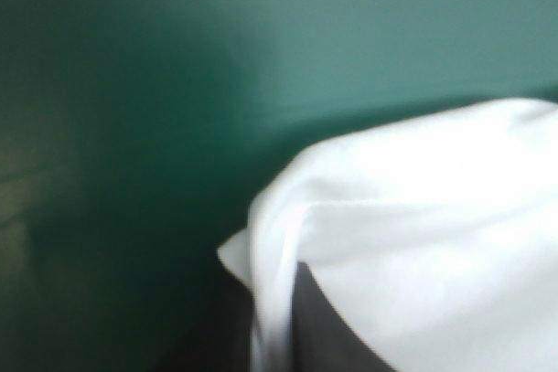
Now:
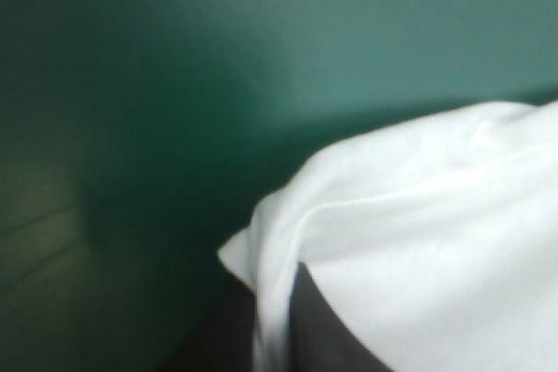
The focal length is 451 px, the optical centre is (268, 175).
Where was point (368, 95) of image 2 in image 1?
[385, 60]
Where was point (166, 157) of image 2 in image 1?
[130, 121]
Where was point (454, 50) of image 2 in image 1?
[493, 11]
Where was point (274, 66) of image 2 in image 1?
[273, 13]
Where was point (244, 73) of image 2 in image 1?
[234, 20]
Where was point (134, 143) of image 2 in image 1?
[90, 101]
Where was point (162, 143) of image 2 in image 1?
[125, 103]
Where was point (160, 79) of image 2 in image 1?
[125, 20]
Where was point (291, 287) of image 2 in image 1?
moved
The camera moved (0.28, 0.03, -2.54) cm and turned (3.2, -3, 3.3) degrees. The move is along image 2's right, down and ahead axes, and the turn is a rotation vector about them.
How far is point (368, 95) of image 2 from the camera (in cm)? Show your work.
Same point in image 1: (385, 60)
Lens distortion: small
With the camera's turn undone = (385, 60) rotated by (-3.2, 3, -3.3) degrees = (403, 78)
Disparity in x = 403 - 368 = 35 px
Pixels from centre = 403 - 268 = 135 px
Depth = (focal length * move right - pixels from centre * move ahead) / disparity = (451 * 0.28 - 135 * (-2.54)) / 35 = (126.28 - (-342.9)) / 35 = 469.18 / 35 = 13.4 cm
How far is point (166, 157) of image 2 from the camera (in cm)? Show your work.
Same point in image 1: (130, 121)
Lens distortion: small
With the camera's turn undone = (130, 121) rotated by (-3.2, 3, -3.3) degrees = (154, 154)
Disparity in x = 154 - 166 = -12 px
Pixels from centre = 154 - 268 = -114 px
Depth = (focal length * move right - pixels from centre * move ahead) / disparity = (451 * 0.28 - (-114) * (-2.54)) / (-12) = (126.28 - 289.56) / (-12) = -163.28 / (-12) = 13.6 cm
